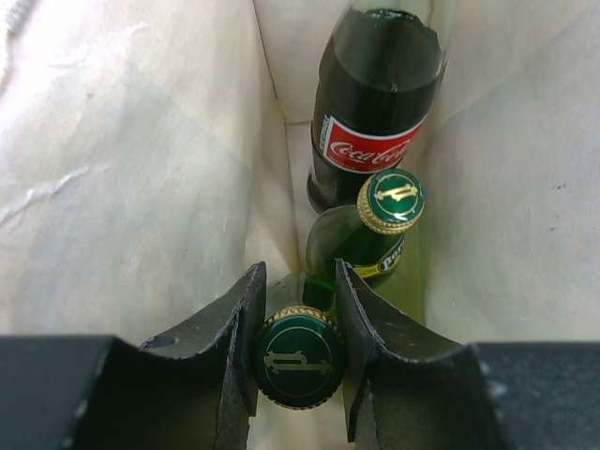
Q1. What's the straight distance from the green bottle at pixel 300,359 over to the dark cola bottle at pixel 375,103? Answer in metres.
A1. ~0.116m

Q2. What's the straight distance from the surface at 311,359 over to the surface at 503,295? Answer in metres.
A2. ~0.136m

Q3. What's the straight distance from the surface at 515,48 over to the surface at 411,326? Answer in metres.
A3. ~0.155m

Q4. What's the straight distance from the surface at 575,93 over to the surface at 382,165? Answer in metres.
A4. ~0.097m

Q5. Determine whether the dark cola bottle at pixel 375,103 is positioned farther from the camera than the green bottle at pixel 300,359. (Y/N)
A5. Y

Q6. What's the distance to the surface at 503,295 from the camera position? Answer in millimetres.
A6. 193mm.

